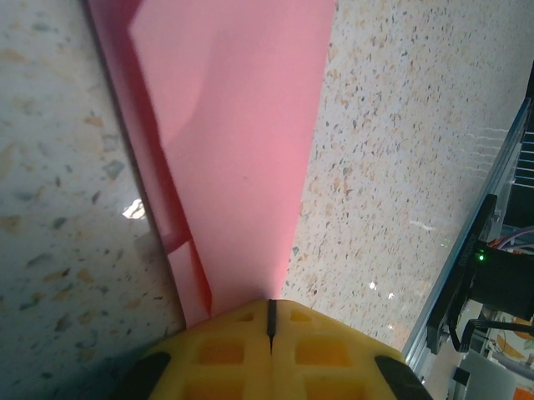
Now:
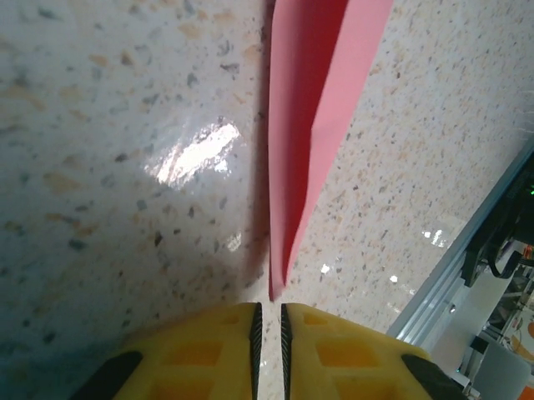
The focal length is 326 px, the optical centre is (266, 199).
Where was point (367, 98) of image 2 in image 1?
hidden
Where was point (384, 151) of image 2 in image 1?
hidden
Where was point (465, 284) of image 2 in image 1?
[432, 352]
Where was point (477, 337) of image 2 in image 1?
[458, 368]
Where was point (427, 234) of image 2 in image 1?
hidden
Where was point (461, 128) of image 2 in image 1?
[395, 263]
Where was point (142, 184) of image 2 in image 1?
out of view
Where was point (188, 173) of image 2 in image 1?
out of view
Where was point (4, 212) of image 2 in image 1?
out of view
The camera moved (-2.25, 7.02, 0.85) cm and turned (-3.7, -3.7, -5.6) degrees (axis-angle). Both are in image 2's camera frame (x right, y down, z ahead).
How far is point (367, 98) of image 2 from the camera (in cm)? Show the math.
Same point in image 1: hidden, so can't triangulate
Depth: about 10.2 cm
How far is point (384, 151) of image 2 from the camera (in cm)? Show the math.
Same point in image 1: hidden, so can't triangulate
Depth: about 12.2 cm
